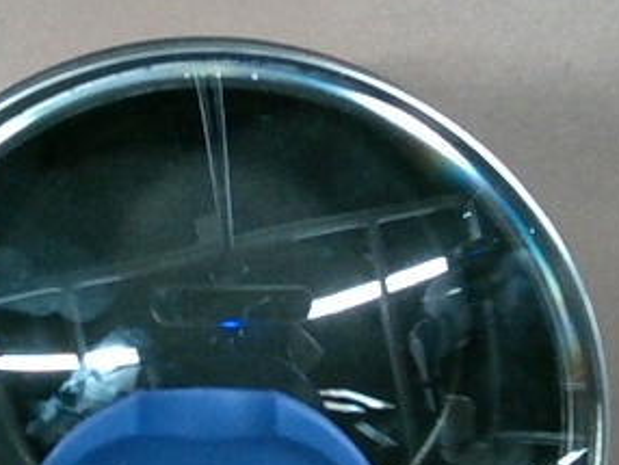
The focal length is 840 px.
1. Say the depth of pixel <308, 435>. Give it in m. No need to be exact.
0.13 meters.
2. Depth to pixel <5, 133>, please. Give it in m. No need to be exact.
0.18 meters.
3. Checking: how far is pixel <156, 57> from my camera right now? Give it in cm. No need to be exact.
18 centimeters.
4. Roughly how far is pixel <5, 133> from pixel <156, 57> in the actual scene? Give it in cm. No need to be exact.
4 centimeters.
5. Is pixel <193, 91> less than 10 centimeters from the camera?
No.
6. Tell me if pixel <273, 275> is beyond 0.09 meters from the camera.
Yes.
